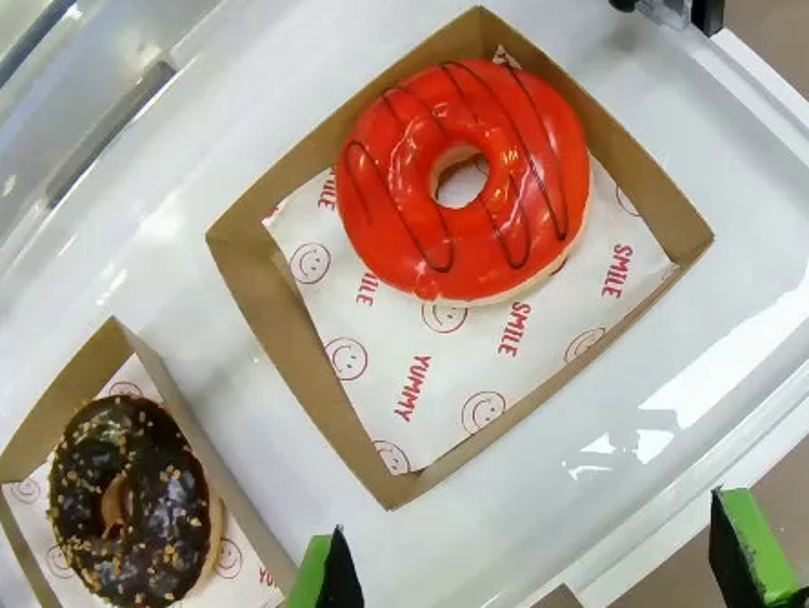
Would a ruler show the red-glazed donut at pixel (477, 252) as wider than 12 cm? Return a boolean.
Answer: false
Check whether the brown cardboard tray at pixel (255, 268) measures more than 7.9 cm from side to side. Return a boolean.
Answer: true
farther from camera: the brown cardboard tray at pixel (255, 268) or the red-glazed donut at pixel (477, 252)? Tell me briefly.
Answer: The brown cardboard tray is farther.
